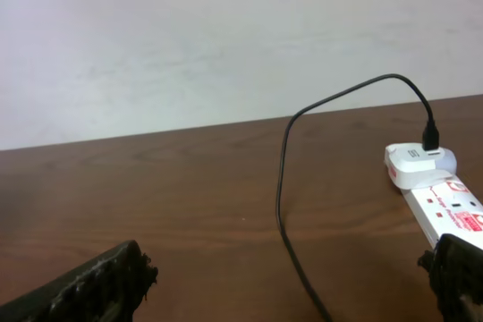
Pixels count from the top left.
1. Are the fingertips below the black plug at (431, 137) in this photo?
Yes.
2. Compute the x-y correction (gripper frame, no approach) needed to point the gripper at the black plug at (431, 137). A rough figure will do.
Move 0.17 m right and 0.04 m down.
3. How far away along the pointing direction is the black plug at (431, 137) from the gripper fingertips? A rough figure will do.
Roughly 0.24 m ahead of the tips.
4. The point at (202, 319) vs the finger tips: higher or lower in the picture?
The point at (202, 319) is lower in the picture.
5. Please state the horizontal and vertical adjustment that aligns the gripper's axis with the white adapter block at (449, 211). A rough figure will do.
Move 0.17 m right and 0.10 m down.
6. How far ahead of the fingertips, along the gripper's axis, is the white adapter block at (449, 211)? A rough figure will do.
I'd say 0.18 m.
